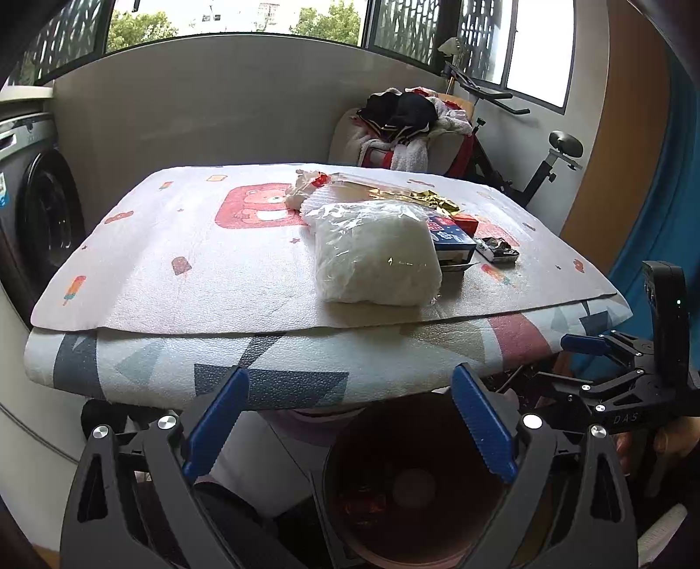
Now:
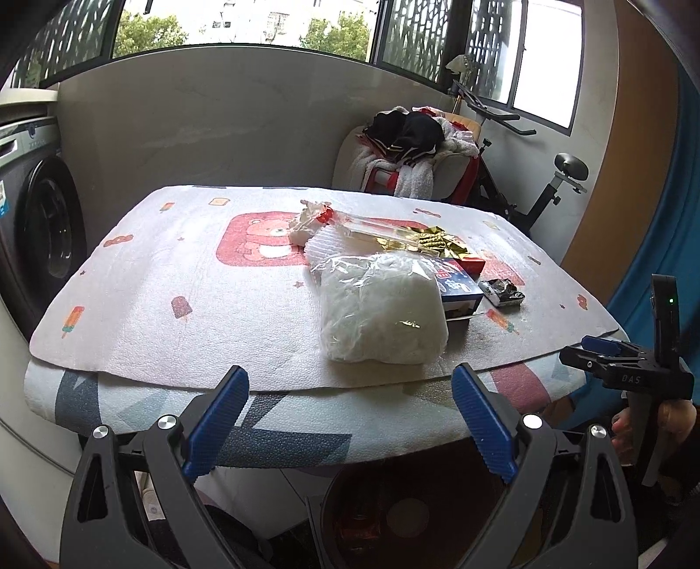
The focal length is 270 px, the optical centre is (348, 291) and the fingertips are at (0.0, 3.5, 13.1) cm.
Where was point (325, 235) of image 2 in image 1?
[320, 195]
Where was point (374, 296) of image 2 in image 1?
[366, 235]
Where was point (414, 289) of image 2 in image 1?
[405, 229]
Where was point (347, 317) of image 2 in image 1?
[340, 255]
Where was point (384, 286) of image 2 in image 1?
[375, 226]
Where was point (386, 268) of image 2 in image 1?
[378, 211]
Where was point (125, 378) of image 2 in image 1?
[124, 331]
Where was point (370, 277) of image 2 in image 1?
[362, 218]
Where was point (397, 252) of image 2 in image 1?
[388, 200]
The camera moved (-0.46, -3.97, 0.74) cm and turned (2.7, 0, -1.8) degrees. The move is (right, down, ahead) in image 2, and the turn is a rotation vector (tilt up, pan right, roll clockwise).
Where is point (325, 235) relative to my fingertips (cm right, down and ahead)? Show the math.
Same point in image 1: (320, 195)
Lens distortion: too large to triangulate
Depth by eye ≈ 32.5 cm
Right of the camera = (x − centre x) × depth / focal length = (325 − 348) × 32.5 / 270 = -2.8 cm
Down from the camera = (y − centre y) × depth / focal length = (235 − 291) × 32.5 / 270 = -6.7 cm
Offset = (right, down, depth) − fingertips = (-2.8, -6.7, 32.5) − (0.0, 3.5, 13.1) = (-2.8, -10.2, 19.4) cm
Between the fingers? no
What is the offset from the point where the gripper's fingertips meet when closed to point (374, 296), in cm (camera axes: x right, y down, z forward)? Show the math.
Same point in image 1: (366, 235)
Lens distortion: small
Corrected for the turn = (366, 235) rotated by (-2.7, 0, 1.8) degrees = (367, 249)
Disparity in y = 249 − 296 = -47 px
Pixels from centre = 249 − 291 = -42 px
Depth = (focal length × move down − pixels from centre × move ahead) / disparity = (270 × (-3.97) − (-42) × 0.74) / (-47) = (-1071.9 − (-31.08)) / (-47) = -1040.82 / (-47) = 22.1 cm
Right of the camera = (x − centre x) × depth / focal length = (374 − 348) × 22.1 / 270 = 2.1 cm
Down from the camera = (y − centre y) × depth / focal length = (296 − 291) × 22.1 / 270 = 0.4 cm
Offset = (right, down, depth) − fingertips = (2.1, 0.4, 22.1) − (0.0, 3.5, 13.1) = (2.1, -3.1, 9.0) cm
Between the fingers? no
